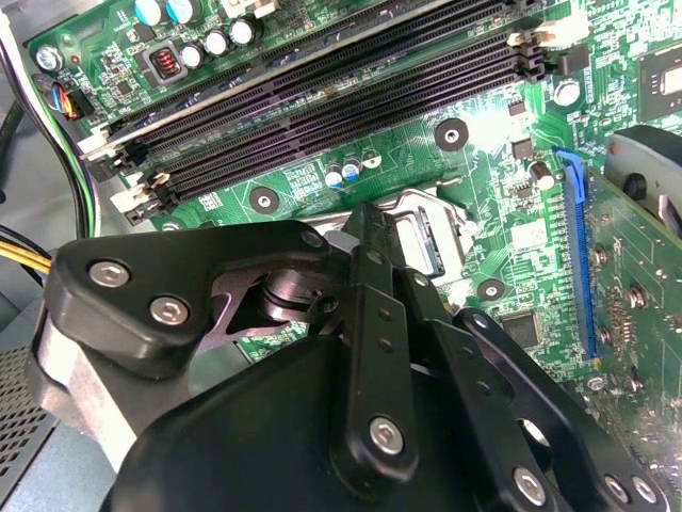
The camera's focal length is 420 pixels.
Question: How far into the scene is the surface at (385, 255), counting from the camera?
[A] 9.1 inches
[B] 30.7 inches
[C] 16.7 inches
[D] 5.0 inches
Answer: [D]

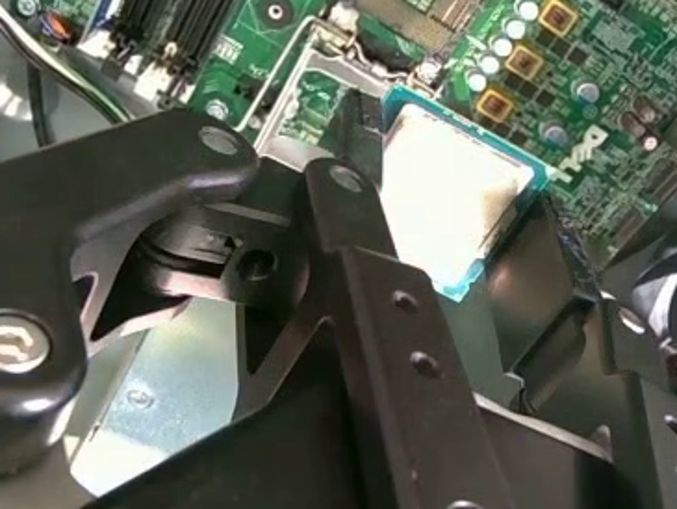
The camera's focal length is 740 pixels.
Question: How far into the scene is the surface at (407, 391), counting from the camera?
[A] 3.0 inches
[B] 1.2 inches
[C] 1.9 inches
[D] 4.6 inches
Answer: [A]

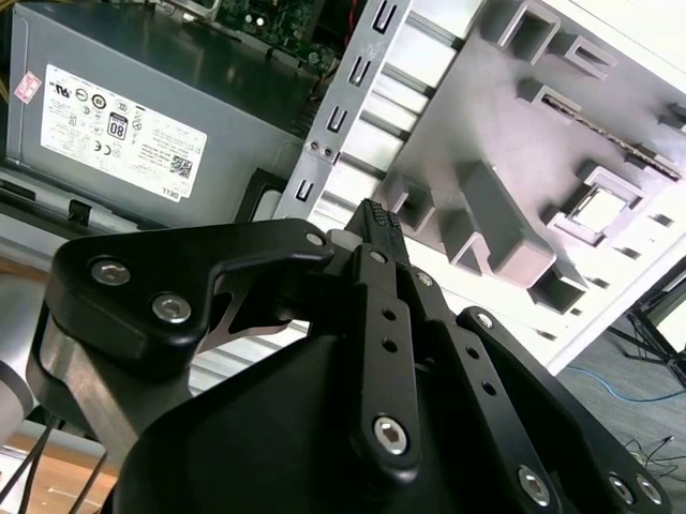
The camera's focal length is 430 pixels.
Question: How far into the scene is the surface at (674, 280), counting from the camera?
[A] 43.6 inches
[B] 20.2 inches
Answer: [A]

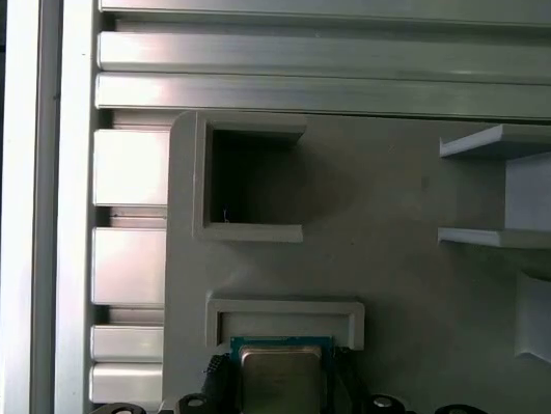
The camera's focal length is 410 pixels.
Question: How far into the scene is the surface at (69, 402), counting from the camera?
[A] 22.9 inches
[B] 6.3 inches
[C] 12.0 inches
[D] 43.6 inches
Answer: [B]

